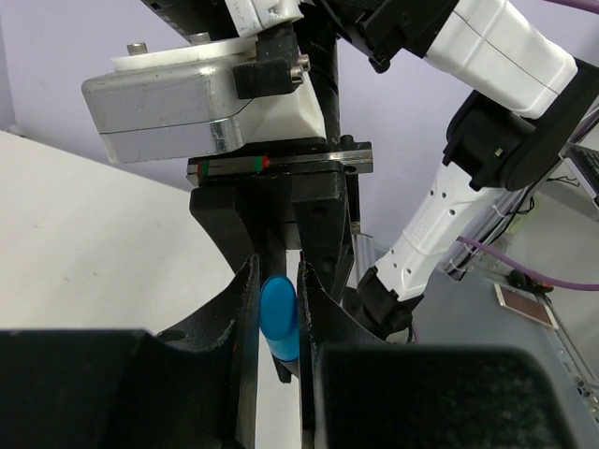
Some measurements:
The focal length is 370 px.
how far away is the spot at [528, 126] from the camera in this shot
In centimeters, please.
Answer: 34.3cm
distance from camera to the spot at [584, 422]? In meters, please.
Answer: 0.648m
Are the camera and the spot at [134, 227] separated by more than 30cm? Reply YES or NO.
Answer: YES
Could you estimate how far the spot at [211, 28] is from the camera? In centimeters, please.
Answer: 16.4cm
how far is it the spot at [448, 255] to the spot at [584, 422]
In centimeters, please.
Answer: 38.5cm
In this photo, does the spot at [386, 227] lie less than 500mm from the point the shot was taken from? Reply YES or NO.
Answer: NO
